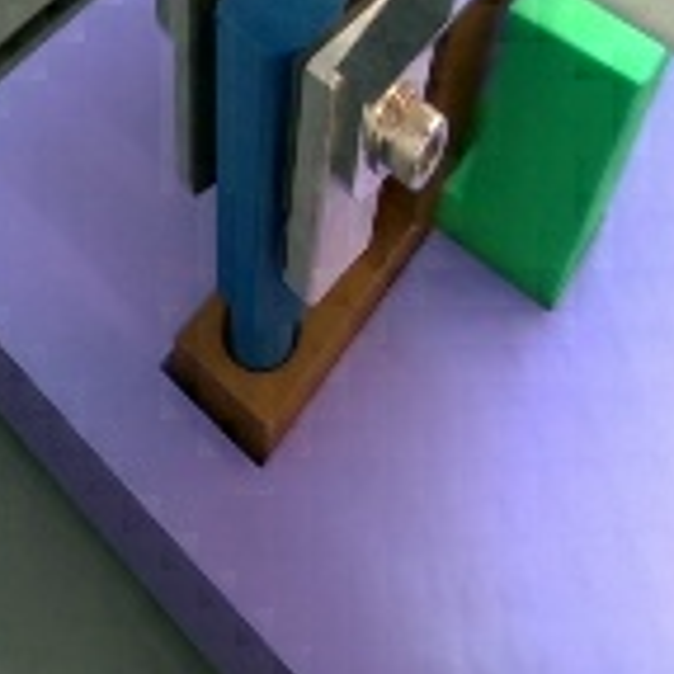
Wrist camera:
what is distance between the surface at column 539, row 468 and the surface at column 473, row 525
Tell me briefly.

Best guess: 0.020 m.

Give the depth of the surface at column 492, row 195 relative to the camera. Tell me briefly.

The camera is 0.193 m from the surface at column 492, row 195.

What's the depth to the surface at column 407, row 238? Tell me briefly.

Depth: 0.196 m.

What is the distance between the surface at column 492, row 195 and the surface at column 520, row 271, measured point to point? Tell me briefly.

Somewhere around 0.017 m.

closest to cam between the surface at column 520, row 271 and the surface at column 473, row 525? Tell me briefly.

The closer one is the surface at column 473, row 525.

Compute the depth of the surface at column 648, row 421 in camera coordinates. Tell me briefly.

Somewhere near 0.188 m.

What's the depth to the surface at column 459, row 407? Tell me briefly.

Roughly 0.185 m.

